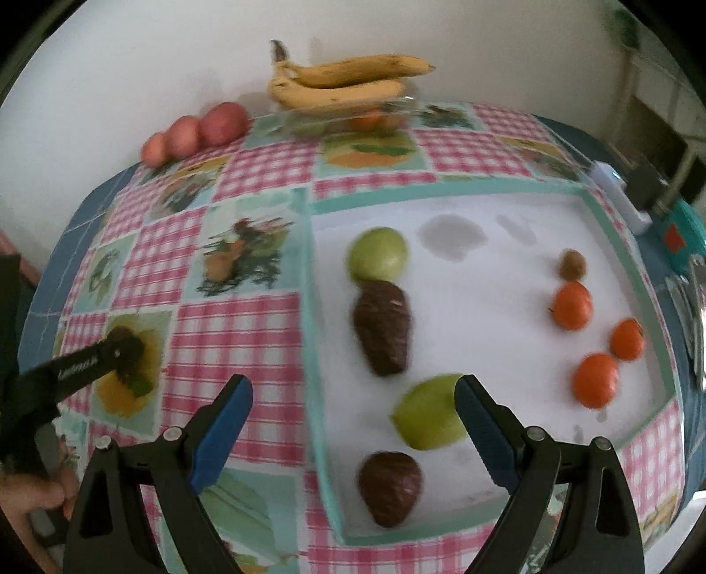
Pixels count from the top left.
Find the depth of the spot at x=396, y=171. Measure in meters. 0.248 m.
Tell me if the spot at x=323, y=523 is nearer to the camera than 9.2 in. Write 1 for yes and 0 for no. 1
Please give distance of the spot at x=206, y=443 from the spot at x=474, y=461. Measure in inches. 5.8 in.
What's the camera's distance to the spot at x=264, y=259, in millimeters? 222 mm.
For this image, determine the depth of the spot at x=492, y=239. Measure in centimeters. 20.3 cm.
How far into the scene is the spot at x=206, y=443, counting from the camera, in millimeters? 67 mm.
